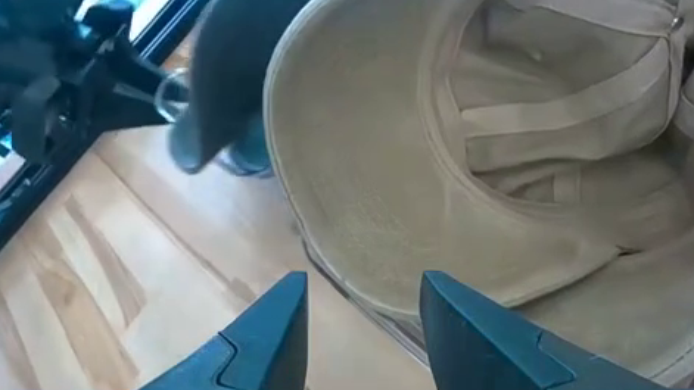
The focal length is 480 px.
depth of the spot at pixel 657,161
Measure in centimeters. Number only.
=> 24.4
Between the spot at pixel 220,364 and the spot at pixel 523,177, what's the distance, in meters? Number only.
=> 0.220
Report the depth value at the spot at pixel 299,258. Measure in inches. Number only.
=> 14.6
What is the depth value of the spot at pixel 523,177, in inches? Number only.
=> 9.9
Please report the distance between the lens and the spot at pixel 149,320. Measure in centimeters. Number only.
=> 40.5
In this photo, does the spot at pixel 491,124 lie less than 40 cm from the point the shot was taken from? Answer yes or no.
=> yes
